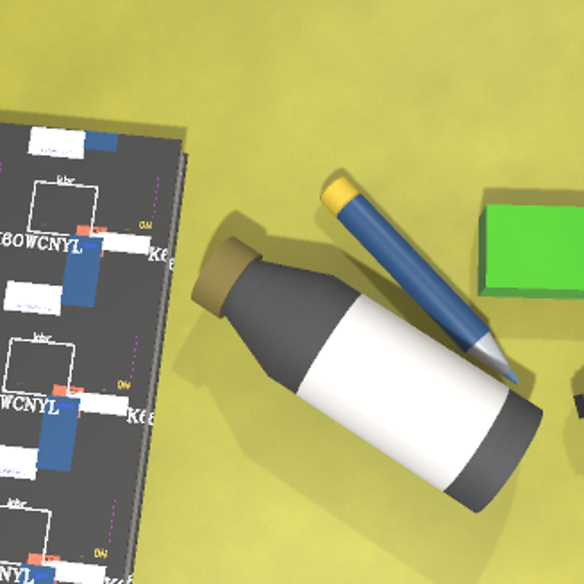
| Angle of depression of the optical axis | 79 degrees |
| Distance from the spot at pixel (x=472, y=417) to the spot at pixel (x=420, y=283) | 2.6 in |
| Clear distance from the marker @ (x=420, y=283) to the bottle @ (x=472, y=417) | 0.3 in |
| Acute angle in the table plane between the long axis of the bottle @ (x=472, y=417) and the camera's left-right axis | 34 degrees |
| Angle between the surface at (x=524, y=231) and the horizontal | 0 degrees |
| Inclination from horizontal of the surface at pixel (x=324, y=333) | 1 degree |
